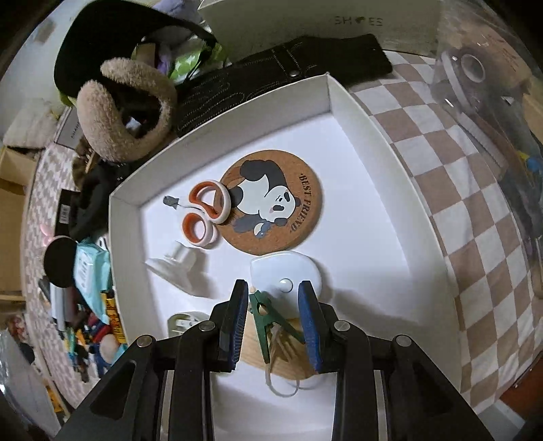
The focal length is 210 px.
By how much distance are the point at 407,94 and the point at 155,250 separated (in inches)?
13.47

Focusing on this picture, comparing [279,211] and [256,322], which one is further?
[279,211]

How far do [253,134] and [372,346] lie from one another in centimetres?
19.9

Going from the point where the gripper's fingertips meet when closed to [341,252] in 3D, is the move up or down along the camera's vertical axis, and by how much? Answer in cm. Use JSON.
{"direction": "up", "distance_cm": 2.1}

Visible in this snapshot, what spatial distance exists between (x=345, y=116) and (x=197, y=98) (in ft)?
0.59

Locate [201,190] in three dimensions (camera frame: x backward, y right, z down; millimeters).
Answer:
(-202, -74, -43)

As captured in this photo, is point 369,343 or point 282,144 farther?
point 282,144

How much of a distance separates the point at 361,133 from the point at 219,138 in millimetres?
130

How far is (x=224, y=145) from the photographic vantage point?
0.19 metres

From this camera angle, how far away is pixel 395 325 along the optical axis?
13.7 cm

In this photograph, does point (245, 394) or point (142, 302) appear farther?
point (142, 302)

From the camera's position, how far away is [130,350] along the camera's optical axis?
5.6 centimetres

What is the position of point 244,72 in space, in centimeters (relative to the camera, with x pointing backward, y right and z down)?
(-19.1, -3.5, -18.9)

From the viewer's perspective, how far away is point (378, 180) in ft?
0.50

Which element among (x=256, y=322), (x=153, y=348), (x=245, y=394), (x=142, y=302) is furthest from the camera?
(x=142, y=302)

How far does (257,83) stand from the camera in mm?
186

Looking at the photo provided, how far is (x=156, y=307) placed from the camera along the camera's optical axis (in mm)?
201

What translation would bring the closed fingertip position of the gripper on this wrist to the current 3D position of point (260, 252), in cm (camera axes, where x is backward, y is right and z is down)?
(-4.0, -1.2, -2.0)

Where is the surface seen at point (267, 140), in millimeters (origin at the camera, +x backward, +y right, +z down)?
(-195, -6, -93)

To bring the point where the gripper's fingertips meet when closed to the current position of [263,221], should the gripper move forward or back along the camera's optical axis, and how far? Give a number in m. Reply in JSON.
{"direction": "forward", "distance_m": 0.042}

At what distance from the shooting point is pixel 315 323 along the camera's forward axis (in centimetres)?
8.0

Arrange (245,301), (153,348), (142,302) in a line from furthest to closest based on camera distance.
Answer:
(142,302)
(245,301)
(153,348)

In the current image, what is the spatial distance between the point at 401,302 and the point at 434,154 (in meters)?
0.14

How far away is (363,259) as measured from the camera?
0.15 meters

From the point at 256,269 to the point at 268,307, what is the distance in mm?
32

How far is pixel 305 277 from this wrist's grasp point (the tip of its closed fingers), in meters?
0.03

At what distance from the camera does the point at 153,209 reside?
222 mm
